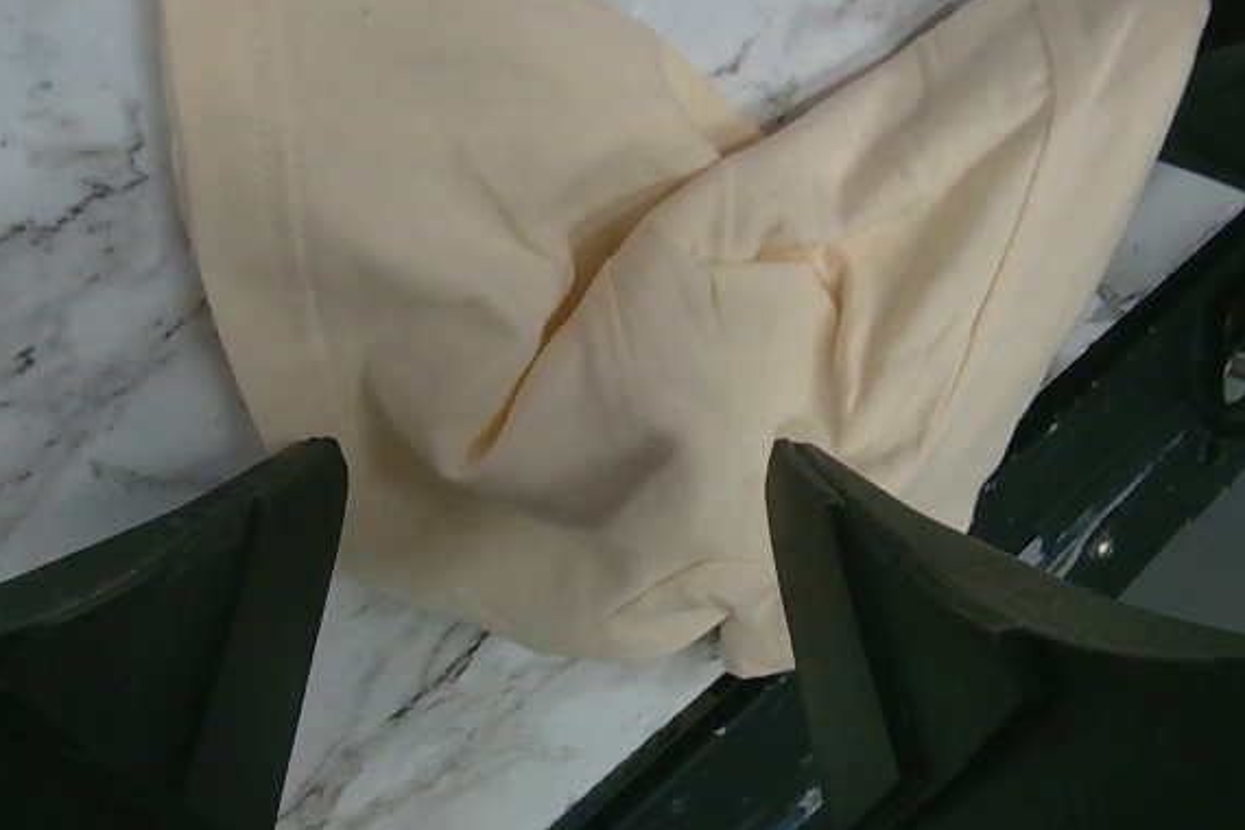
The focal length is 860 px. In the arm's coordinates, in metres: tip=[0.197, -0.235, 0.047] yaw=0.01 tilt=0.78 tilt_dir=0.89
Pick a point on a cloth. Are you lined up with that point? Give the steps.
Cloth: at (505, 256)
Going straight down, the gripper lands at: (526, 442)
Gap right in the picture ≈ 0.002 m
Gap up in the picture ≈ 0.032 m
Picture right, in the arm's axes = (cos(yaw), sin(yaw)) = (cos(0.01), sin(0.01)) = (1.000, 0.010)
Picture up, in the arm's axes = (-sin(yaw), cos(yaw)) = (-0.010, 1.000)
Move = gap right * picture right + gap up * picture up = 0.002 * (1.000, 0.010) + 0.032 * (-0.010, 1.000) = (0.002, 0.032) m
Goal = tip + move = (0.197, -0.235) + (0.002, 0.032) = (0.199, -0.203) m
Distance to move = sqrt(0.002^2 + 0.032^2) = 0.032 m
Lined up (within 0.02 m)? 0.032 >= 0.02, so no
